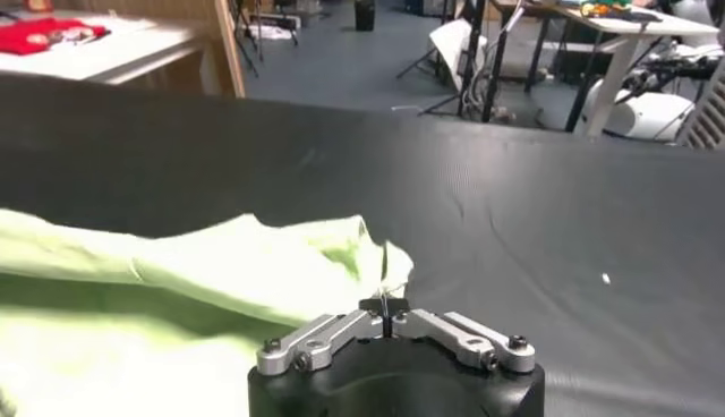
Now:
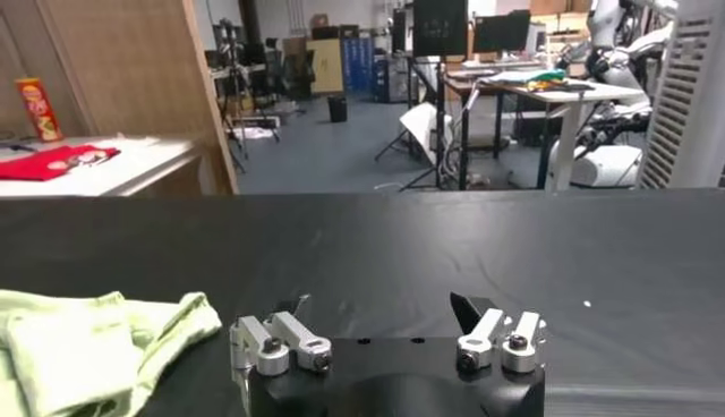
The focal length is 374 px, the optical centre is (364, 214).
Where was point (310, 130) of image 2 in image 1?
[333, 37]
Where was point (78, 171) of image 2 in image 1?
[60, 49]
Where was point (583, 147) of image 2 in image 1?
[628, 91]
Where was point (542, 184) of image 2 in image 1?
[571, 127]
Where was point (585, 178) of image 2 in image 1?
[620, 126]
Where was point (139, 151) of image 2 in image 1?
[132, 34]
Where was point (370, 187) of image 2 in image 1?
[387, 108]
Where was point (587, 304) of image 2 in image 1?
[606, 278]
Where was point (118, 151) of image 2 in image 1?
[108, 31]
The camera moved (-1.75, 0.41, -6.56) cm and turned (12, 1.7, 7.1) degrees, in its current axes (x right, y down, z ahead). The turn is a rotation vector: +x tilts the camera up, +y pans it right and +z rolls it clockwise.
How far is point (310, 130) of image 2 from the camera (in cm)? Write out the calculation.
Same point in image 1: (333, 37)
Lens distortion: small
With the camera's turn undone = (333, 37) rotated by (-12, -1.7, -7.1) degrees = (309, 130)
Disparity in x = 309 - 310 = -1 px, too small to triangulate
Depth ≈ 474.2 cm
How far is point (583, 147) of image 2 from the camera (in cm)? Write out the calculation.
Same point in image 1: (628, 91)
Lens distortion: small
With the camera's turn undone = (628, 91) rotated by (-12, -1.7, -7.1) degrees = (587, 146)
Disparity in x = 587 - 583 = 4 px, too small to triangulate
Depth ≈ 177.7 cm
